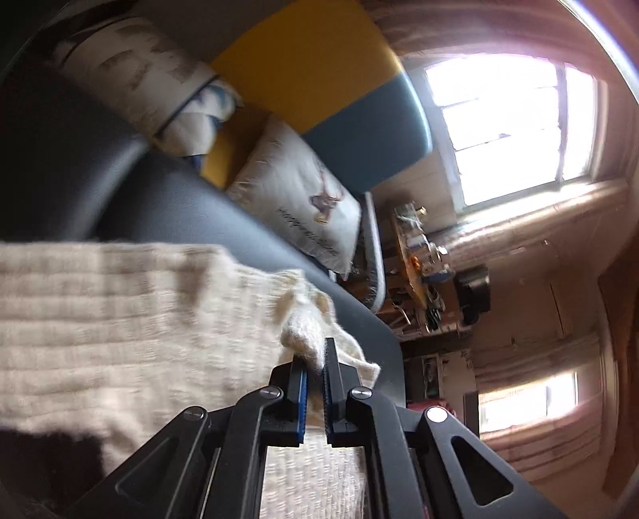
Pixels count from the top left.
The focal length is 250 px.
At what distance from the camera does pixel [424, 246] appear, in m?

It's about 1.289 metres away.

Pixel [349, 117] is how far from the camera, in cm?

The depth is 66.9 centimetres.

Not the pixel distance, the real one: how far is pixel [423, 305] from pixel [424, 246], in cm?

Just about 39.8 centimetres.

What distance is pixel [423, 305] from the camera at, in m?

It's roughly 1.456 metres from the lens.

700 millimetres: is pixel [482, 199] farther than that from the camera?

yes

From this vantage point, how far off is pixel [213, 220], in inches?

10.6 inches, roughly.

